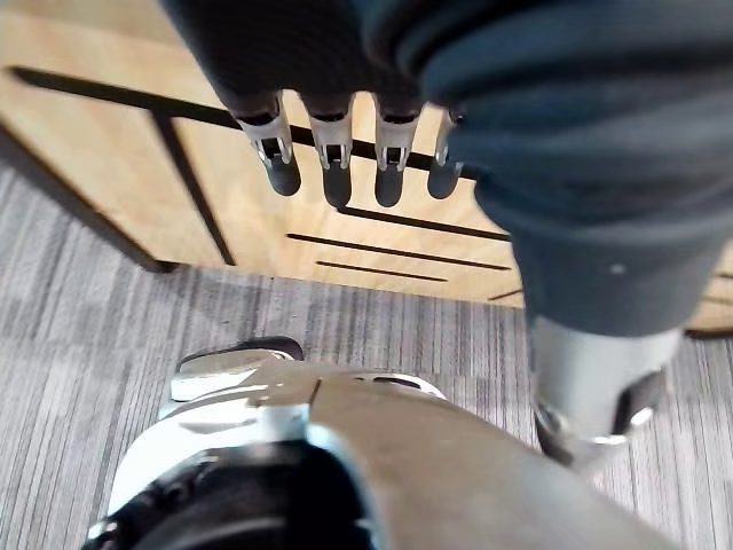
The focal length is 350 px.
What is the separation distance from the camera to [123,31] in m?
0.151

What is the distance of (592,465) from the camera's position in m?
0.084

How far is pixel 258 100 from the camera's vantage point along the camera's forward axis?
9.2 centimetres

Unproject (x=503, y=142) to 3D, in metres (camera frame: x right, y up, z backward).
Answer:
(0.023, 0.026, -0.064)

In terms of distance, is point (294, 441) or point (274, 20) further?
point (294, 441)

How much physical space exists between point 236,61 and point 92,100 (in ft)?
0.592

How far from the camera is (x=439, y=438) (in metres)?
0.085

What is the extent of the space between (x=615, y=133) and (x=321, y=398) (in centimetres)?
10.7

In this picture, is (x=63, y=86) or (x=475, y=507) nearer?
(x=475, y=507)

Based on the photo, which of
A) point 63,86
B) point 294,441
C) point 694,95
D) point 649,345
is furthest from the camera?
point 63,86

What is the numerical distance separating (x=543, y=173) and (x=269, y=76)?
65 millimetres

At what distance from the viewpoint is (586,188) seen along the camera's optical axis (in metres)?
0.060

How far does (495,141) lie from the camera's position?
0.212 feet

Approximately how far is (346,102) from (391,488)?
97 millimetres

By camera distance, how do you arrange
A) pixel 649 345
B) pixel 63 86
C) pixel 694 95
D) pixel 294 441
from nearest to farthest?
pixel 694 95
pixel 649 345
pixel 294 441
pixel 63 86

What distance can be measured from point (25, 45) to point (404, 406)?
0.233 metres

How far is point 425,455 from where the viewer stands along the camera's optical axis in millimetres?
80

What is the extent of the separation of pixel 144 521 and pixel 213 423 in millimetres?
35

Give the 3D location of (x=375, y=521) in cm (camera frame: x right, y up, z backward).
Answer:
(0.0, -4.9, -7.1)

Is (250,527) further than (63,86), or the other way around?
(63,86)

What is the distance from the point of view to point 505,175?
69mm

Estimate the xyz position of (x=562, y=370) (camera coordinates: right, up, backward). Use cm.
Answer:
(4.4, -2.0, -8.0)

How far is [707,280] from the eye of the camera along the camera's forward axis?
6.1cm
